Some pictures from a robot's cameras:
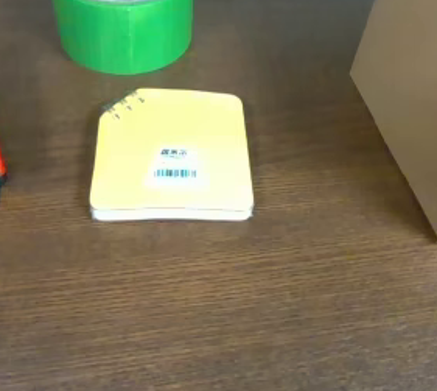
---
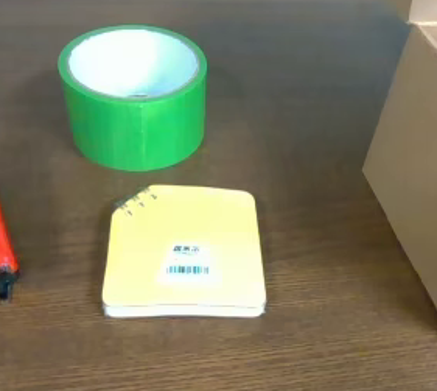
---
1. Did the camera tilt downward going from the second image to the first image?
yes
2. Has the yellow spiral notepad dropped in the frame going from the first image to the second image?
yes
